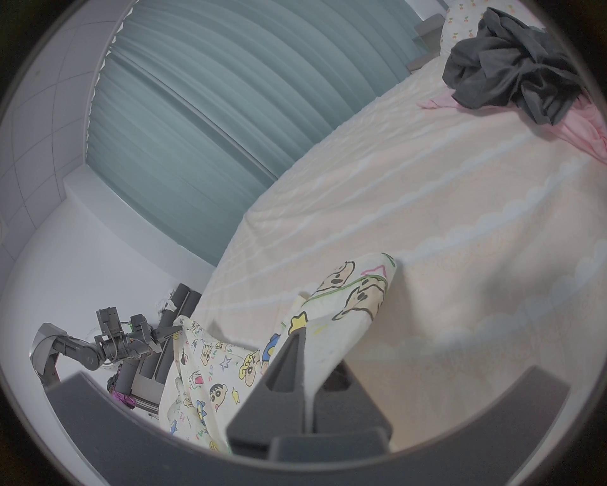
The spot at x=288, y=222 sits 41.1 cm from the camera.
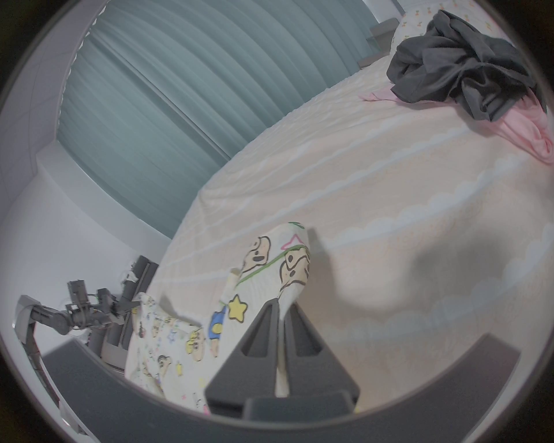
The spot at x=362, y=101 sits 26.2 cm from the camera.
